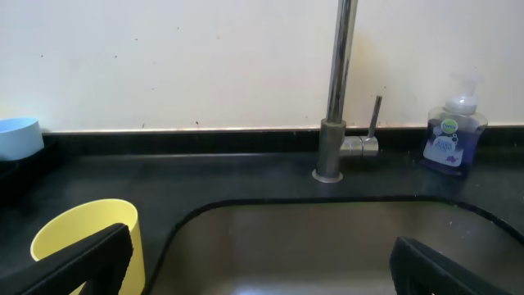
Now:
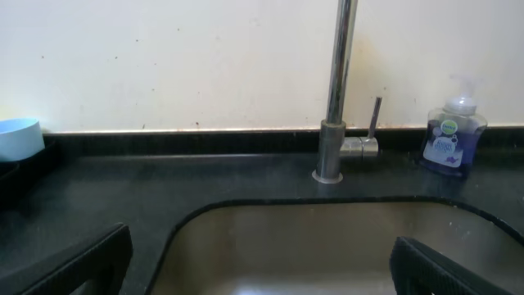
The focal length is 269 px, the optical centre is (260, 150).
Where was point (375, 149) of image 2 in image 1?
[375, 148]
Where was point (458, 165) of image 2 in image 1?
[458, 164]
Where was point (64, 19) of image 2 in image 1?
[63, 18]
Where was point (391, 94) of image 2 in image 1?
[392, 93]
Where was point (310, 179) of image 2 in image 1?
[310, 179]
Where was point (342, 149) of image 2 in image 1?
[342, 148]
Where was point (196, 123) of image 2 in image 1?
[196, 122]
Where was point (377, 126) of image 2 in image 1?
[378, 125]
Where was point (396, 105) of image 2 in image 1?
[396, 104]
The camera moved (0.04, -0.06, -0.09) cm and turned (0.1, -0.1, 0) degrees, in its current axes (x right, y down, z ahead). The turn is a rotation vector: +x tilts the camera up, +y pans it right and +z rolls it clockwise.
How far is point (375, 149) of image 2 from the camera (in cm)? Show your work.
In image 1: (375, 148)
Lens distortion: small
Without the rotation = (375, 148) rotated by (-0.1, 0.1, 0) degrees = (376, 148)
Parallax in x = 376 - 375 = 1 px, too small to triangulate
Depth by eye ≈ 41.8 cm
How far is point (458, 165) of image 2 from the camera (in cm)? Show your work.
In image 1: (458, 164)
Lens distortion: small
Without the rotation = (458, 164) rotated by (-0.1, 0.1, 0) degrees = (459, 164)
Parallax in x = 459 - 458 = 1 px, too small to triangulate
Depth by eye ≈ 44.6 cm
